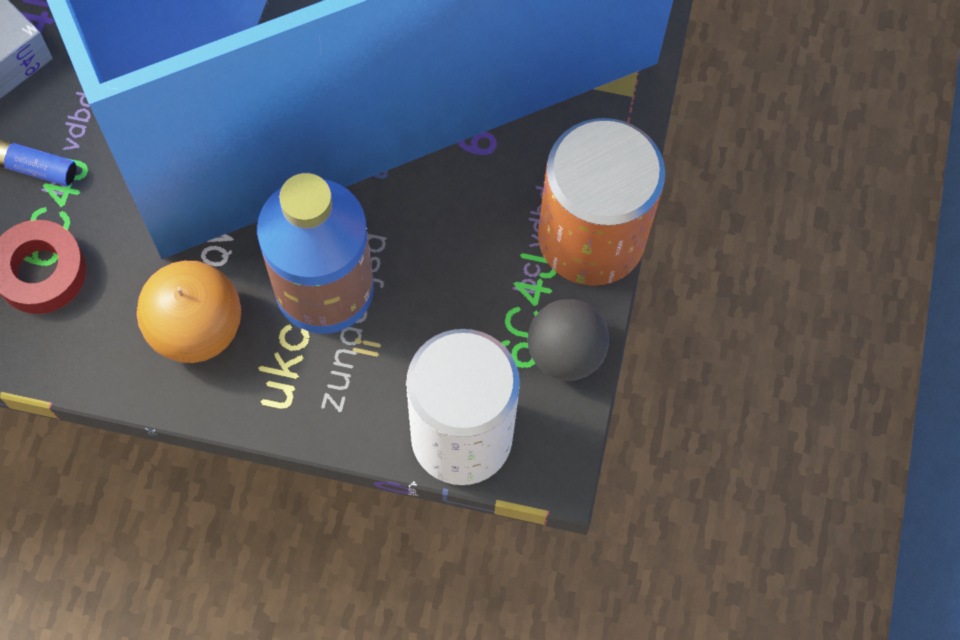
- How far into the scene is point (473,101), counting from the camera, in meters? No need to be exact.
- approx. 1.02 meters
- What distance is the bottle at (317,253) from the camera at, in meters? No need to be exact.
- approx. 0.91 meters
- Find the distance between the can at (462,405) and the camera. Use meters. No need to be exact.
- approx. 0.87 meters
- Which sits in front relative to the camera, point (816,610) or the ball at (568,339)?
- the ball at (568,339)
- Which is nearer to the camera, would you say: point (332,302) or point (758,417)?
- point (332,302)
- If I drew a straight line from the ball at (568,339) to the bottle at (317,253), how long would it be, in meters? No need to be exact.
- approx. 0.17 meters
